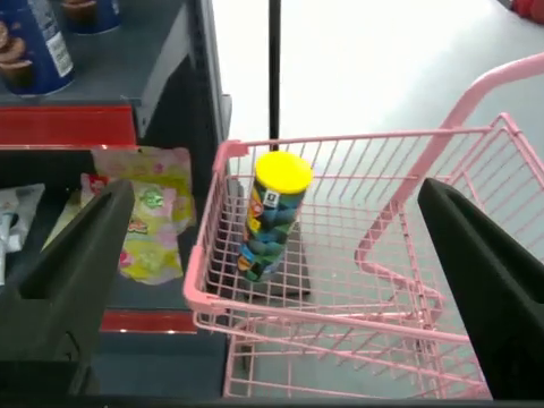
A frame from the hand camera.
How far is pixel (532, 91) from where the picture was taken?

Somewhere near 221 centimetres.

Which has the lower depth value, pixel (469, 92) or pixel (252, 262)?

Pixel (252, 262) is the nearer one.

Looking at this photo, what's the depth of pixel (47, 169)?

Close to 78 centimetres.

Judging by depth only, is pixel (145, 322) nearer to the viewer than pixel (324, 376)? Answer yes or no.

Yes.

